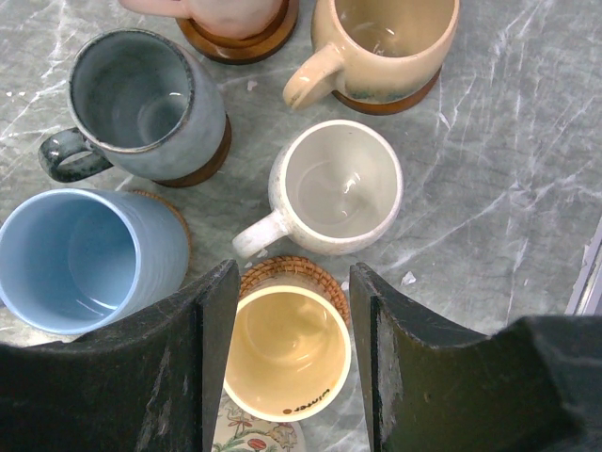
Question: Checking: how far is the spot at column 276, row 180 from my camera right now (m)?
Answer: 0.237 metres.

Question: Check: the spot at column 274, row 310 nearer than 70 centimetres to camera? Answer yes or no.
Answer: Yes.

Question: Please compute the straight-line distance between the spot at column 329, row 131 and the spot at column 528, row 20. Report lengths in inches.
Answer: 9.7 inches.

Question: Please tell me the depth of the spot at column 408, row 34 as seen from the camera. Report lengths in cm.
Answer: 29.8 centimetres.

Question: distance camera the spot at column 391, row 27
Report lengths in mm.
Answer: 305 millimetres.

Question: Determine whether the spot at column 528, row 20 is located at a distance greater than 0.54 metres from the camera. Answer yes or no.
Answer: No.

